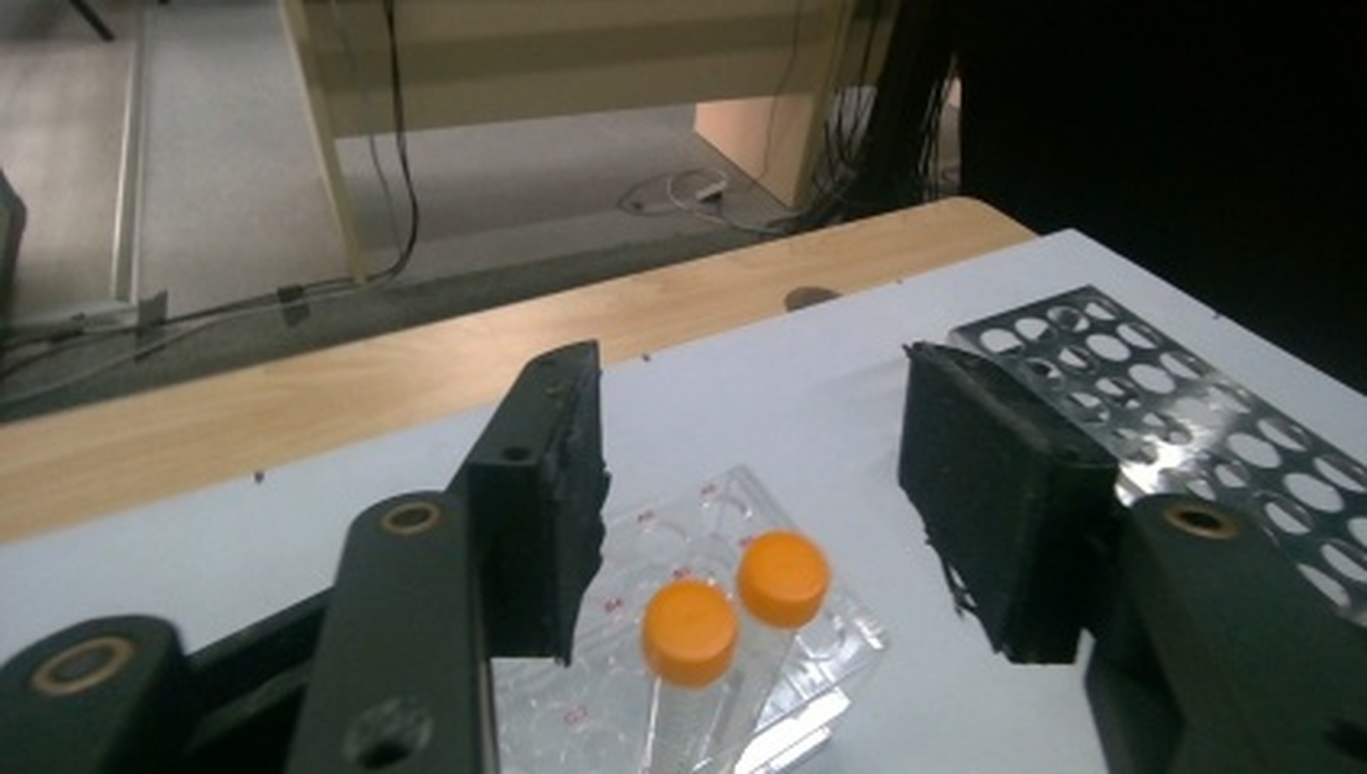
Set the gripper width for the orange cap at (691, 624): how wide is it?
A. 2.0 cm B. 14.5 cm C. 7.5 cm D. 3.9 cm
A.
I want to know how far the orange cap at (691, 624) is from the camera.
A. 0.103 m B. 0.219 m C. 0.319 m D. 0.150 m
D.
